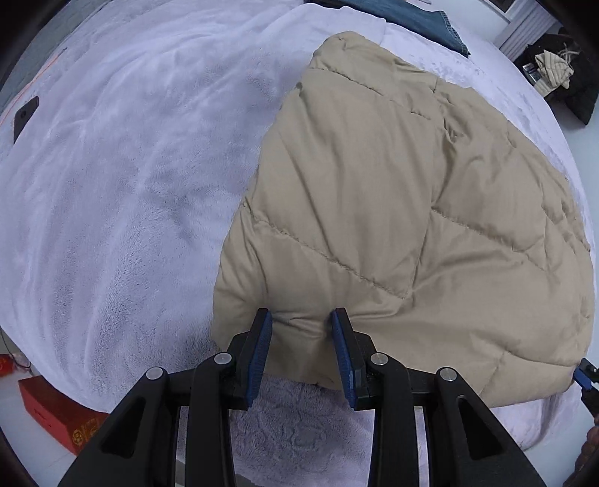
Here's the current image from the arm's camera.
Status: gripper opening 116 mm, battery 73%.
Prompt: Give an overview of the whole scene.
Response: A puffy beige quilted item lies on a pale lilac, plush-covered bed, with a two-fingered black and blue gripper at its near edge. Some folded dark blue fabric lies at the far side of the bed, and a small dark object is near the left edge. A red box sits on the floor at the lower left.

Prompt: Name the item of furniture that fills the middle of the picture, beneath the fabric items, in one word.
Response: Bed

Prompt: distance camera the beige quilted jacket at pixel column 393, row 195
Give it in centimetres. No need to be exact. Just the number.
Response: 11

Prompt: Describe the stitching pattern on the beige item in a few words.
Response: Widely spaced quilted seams

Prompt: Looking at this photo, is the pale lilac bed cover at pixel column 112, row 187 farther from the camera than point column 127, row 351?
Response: Yes

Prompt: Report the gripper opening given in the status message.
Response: 116 mm

